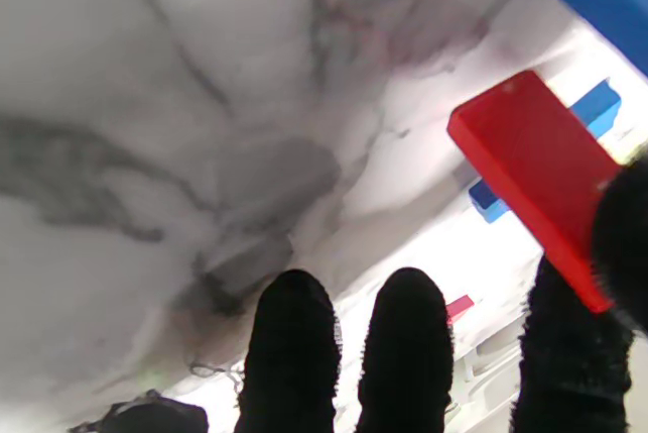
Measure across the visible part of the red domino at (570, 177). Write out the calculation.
Real size ≈ 2.0 cm
Edges: (520, 218), (604, 150)
Size in pixels = √((604 - 520)² + (218 - 150)²) = 108 px
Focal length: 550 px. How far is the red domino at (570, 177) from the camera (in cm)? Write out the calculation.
Distance = focal length × real size / size in pixels = 550 × 2.0 / 108 = 10.2 cm
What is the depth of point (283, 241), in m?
0.104
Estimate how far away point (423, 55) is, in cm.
8.1
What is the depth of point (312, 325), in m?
0.109
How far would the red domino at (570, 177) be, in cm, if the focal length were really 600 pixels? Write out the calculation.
Distance = focal length × real size / size in pixels = 600 × 2.0 / 108 = 11.1 cm
